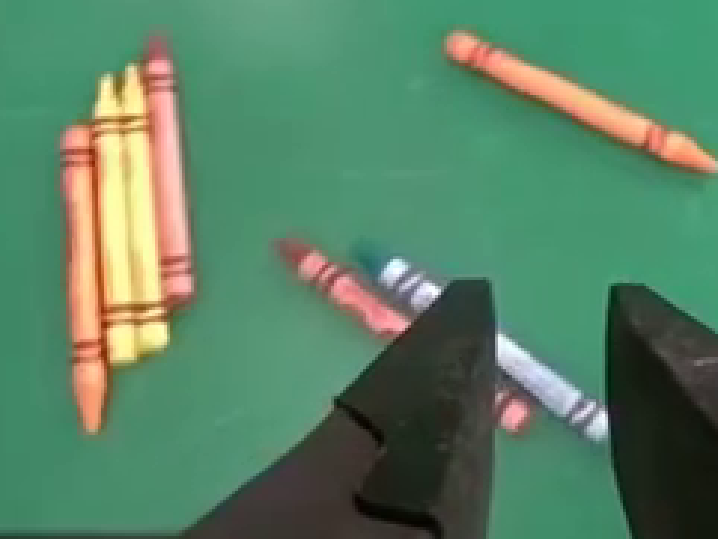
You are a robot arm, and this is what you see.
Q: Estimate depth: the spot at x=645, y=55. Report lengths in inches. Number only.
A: 11.7
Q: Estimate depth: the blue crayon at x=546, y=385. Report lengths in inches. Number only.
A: 10.5
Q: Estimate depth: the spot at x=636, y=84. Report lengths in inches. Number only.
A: 11.6
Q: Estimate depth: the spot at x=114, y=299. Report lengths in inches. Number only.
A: 11.5
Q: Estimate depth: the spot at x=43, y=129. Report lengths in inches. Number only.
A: 12.5
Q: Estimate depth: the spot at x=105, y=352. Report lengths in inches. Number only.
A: 11.5
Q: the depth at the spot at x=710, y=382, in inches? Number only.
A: 3.1
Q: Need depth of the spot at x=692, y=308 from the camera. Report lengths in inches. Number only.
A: 10.8
